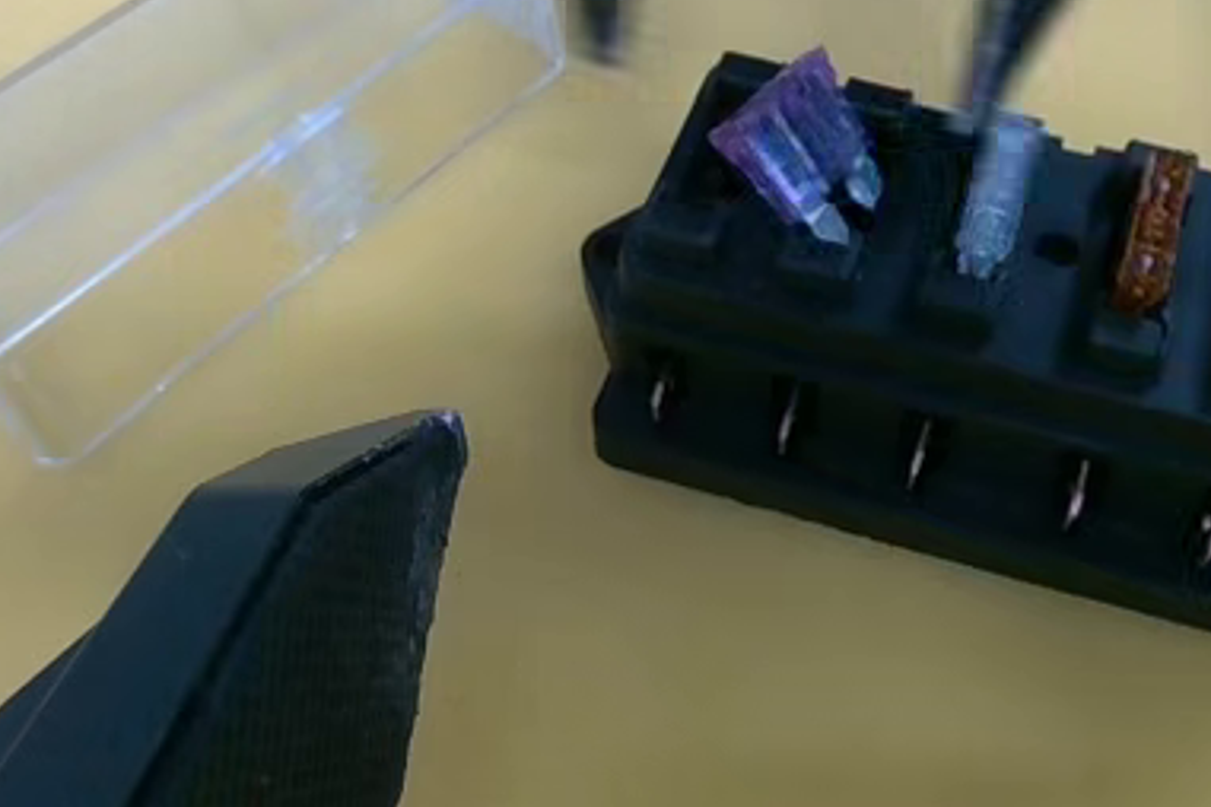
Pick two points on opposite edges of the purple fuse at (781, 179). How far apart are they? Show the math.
Physical span ≈ 1.6 cm
Edge pixels: (736, 111), (823, 241)
Span in the image = √((823 - 736)² + (241 - 111)²) = 156 px
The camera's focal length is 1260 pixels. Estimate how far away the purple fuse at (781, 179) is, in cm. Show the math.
Depth = focal length · physical span / span in the image = 1260 · 1.6 / 156 = 12.9 cm
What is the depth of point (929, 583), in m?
0.144
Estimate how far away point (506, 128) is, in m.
0.177
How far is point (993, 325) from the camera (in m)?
0.131
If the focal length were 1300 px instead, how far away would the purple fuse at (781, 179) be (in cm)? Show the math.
Depth = focal length · physical span / span in the image = 1300 · 1.6 / 156 = 13.3 cm
